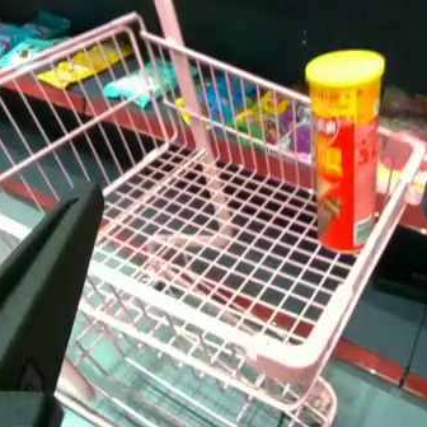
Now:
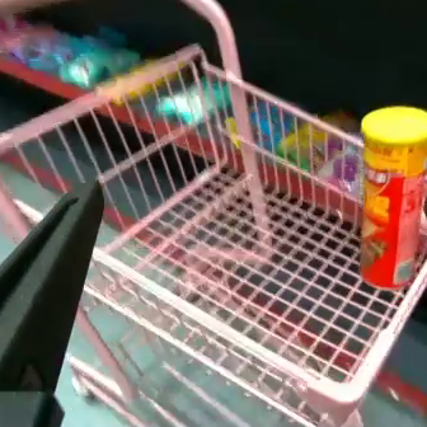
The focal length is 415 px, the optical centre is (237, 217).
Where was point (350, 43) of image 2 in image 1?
[299, 12]
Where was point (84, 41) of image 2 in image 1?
[24, 28]
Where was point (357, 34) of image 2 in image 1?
[306, 2]
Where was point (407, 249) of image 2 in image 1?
[364, 207]
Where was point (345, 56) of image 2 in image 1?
[295, 26]
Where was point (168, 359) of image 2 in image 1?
[134, 354]
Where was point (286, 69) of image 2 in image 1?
[237, 44]
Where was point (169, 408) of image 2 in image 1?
[138, 406]
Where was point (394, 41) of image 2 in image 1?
[343, 6]
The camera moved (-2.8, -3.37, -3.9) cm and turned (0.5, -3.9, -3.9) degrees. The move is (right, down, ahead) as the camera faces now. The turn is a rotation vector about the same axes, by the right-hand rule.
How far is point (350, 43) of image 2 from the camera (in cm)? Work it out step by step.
Same point in image 1: (299, 12)
Lens distortion: small
Without the rotation = (299, 12) rotated by (-0.5, 3.9, 3.9) degrees = (342, 19)
Disparity in y = 19 - 43 = -24 px
Pixels from centre = 19 - 217 = -198 px
Depth = (focal length · move down - pixels from centre · move ahead) / disparity = (415 · (-3.37) - (-198) · (-3.9)) / (-24) = (-1398.55 - 772.2) / (-24) = -2170.75 / (-24) = 90.4 cm
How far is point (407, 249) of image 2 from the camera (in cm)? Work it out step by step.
Same point in image 1: (364, 207)
Lens distortion: small
Without the rotation = (364, 207) rotated by (-0.5, 3.9, 3.9) degrees = (396, 220)
Disparity in y = 220 - 249 = -29 px
Pixels from centre = 220 - 217 = 3 px
Depth = (focal length · move down - pixels from centre · move ahead) / disparity = (415 · (-3.37) - 3 · (-3.9)) / (-29) = (-1398.55 - (-11.7)) / (-29) = -1386.85 / (-29) = 47.8 cm
